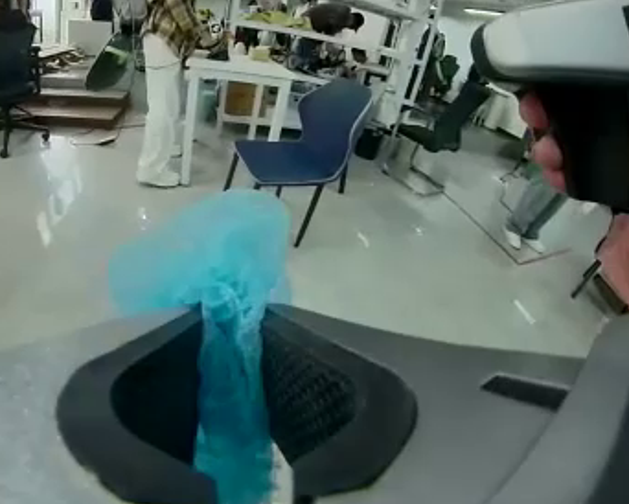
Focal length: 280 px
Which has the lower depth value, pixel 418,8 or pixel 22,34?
pixel 22,34
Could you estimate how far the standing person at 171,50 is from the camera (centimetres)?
approximately 102.6 centimetres
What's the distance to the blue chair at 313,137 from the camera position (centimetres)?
approximately 129.9 centimetres
